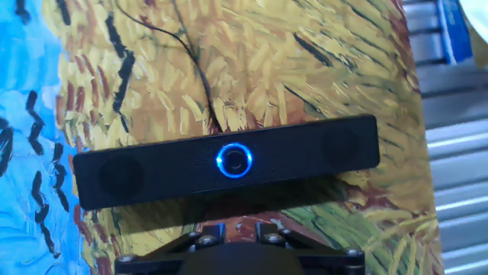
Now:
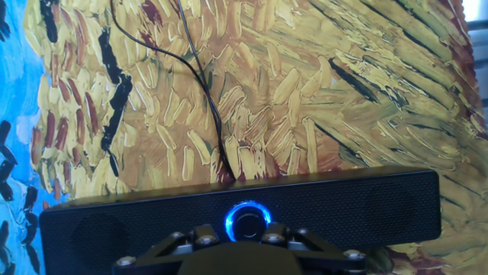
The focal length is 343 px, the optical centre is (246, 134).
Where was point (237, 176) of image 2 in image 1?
[224, 129]
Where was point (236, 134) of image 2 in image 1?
[222, 96]
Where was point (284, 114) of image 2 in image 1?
[259, 79]
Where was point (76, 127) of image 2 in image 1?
[92, 94]
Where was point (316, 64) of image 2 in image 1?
[283, 37]
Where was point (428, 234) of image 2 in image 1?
[369, 164]
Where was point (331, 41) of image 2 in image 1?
[294, 18]
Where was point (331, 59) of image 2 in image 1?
[295, 33]
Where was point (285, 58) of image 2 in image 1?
[258, 33]
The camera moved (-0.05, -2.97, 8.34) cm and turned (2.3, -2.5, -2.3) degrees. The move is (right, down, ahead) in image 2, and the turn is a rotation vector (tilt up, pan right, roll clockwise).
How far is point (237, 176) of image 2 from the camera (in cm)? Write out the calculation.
Same point in image 1: (224, 129)
Lens distortion: small
With the camera's turn undone = (224, 129) rotated by (-2.3, 2.5, 2.3) degrees = (239, 142)
Parallax in y = 142 − 176 = -34 px
Pixels from centre = 142 − 134 = 8 px
Depth = (focal length × move down − pixels from centre × move ahead) ÷ parallax = (343 × (-2.97) − 8 × 8.34) ÷ (-34) = (-1018.71 − 66.72) ÷ (-34) = -1085.43 ÷ (-34) = 31.9 cm
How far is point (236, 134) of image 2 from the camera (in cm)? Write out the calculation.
Same point in image 1: (222, 96)
Lens distortion: small
With the camera's turn undone = (222, 96) rotated by (-2.3, 2.5, 2.3) degrees = (238, 109)
Parallax in y = 109 − 134 = -25 px
Pixels from centre = 109 − 134 = -25 px
Depth = (focal length × move down − pixels from centre × move ahead) ÷ parallax = (343 × (-2.97) − (-25) × 8.34) ÷ (-25) = (-1018.71 − (-208.5)) ÷ (-25) = -810.21 ÷ (-25) = 32.4 cm
